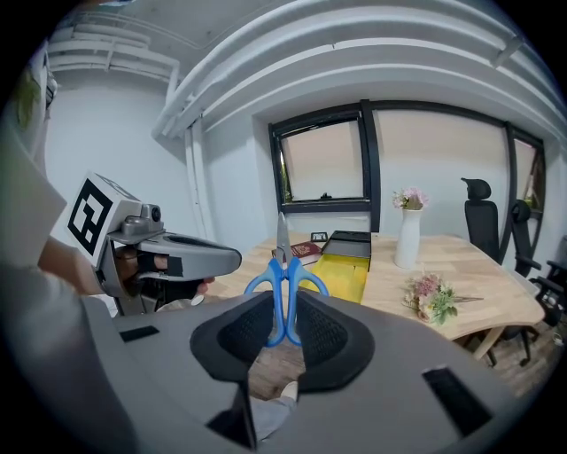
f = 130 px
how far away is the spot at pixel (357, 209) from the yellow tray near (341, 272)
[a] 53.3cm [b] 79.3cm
b
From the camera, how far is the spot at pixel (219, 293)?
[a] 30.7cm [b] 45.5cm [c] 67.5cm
b
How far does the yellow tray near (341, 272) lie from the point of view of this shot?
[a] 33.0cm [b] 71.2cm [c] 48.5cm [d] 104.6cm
c
